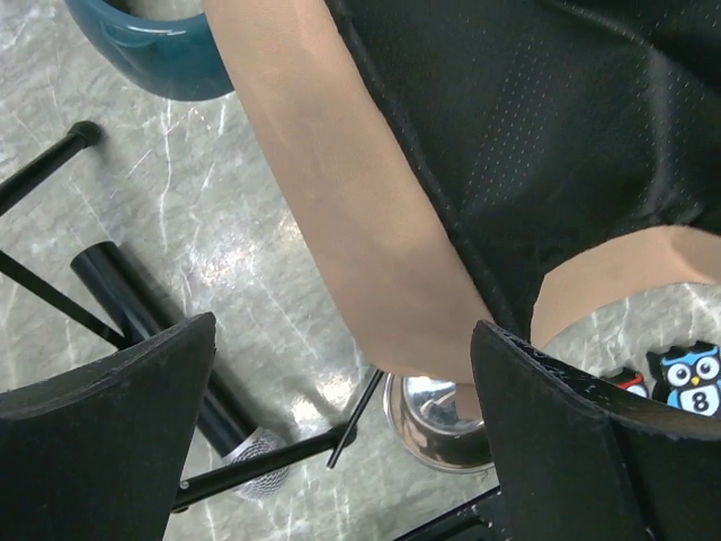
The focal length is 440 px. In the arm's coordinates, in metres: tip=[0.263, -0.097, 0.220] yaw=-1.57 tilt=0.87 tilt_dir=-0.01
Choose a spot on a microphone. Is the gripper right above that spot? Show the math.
Microphone: pixel (231, 426)
Spot straight below the gripper: (350, 291)
Offset right in the picture ≈ -0.088 m
Offset up in the picture ≈ -0.102 m
Picture right, in the arm's axes = (cos(yaw), sin(yaw)) = (cos(-1.57), sin(-1.57)) = (0.001, -1.000)
Picture up, in the arm's axes = (-sin(yaw), cos(yaw)) = (1.000, 0.001)
Move = offset right × picture right + offset up × picture up = -0.088 × (0.001, -1.000) + (-0.102) × (1.000, 0.001) = (-0.102, 0.088) m
New position = tip + move = (0.263, -0.097) + (-0.102, 0.088) = (0.161, -0.009) m
Length of the move = √((-0.102)² + 0.088²) = 0.135 m
Lined up (within 0.02 m)? 0.135 ≥ 0.02, so no
